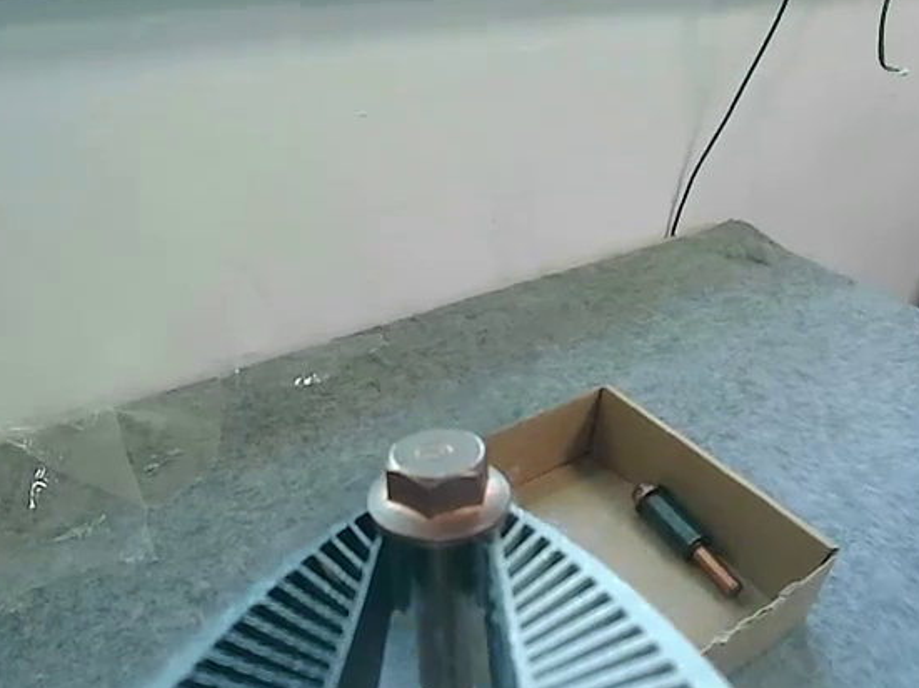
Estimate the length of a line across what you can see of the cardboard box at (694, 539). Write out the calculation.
Actual size ≈ 16.2 cm
Edge pixels: (541, 413), (797, 624)
Apparent size = √((797 − 541)² + (624 − 413)²) = 332 px
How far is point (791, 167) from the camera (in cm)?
78.3
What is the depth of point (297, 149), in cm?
47.5
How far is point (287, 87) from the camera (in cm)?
45.3
